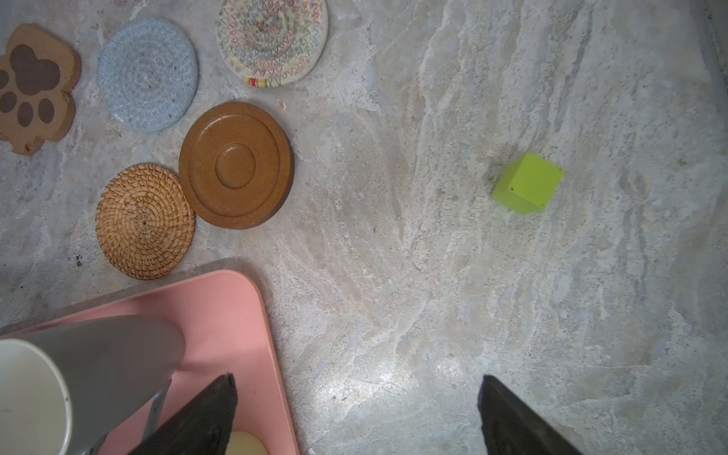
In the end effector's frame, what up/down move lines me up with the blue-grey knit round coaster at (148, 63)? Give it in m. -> 0.121 m up.
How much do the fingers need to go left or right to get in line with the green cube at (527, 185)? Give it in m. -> 0.125 m right.
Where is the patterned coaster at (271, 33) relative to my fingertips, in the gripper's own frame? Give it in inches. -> 3.1 in left / 5.6 in up / 8.9 in forward.
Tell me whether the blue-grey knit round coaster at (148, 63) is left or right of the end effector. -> Left.
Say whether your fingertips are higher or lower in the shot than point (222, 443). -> Higher.
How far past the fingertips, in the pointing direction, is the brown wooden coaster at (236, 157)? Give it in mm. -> 183 mm.
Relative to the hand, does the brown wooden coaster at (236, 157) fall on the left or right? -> Left.
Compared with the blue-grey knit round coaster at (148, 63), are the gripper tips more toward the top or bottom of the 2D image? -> Bottom.
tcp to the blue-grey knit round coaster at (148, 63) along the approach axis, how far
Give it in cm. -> 23.9 cm.
